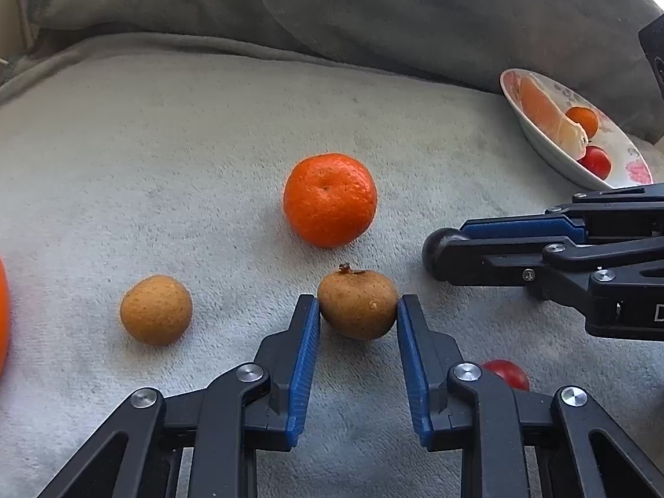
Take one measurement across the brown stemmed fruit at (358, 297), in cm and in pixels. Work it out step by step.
Physical size: about 2.4 cm
Endpoints: (348, 336), (365, 270)
Size in pixels = sqrt((365 - 348)^2 + (336 - 270)^2) = 68 px
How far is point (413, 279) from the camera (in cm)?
15.8
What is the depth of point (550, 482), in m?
0.053
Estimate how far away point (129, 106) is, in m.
0.185
